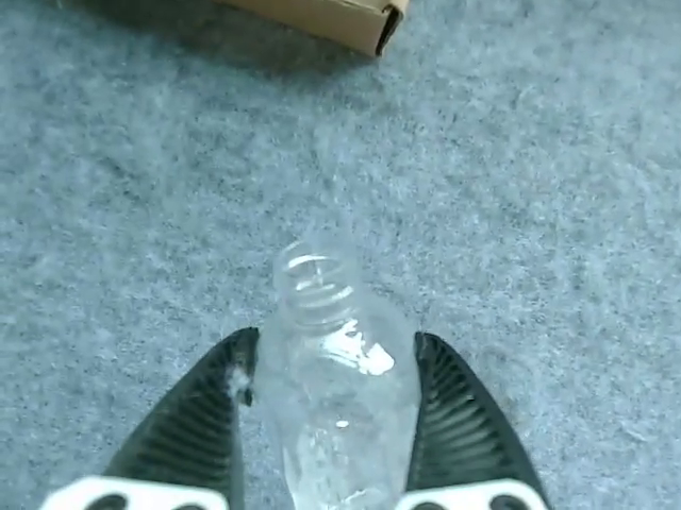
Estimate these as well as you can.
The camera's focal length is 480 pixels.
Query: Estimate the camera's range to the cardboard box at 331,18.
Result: It's roughly 17.9cm from the lens.
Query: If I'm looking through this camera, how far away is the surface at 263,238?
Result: It's about 20.0cm away.
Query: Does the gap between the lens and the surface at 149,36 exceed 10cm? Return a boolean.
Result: true
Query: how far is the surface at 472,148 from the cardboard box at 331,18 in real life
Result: Estimated: 7.8cm.
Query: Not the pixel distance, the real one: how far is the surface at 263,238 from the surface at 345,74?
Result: That's roughly 7.7cm.
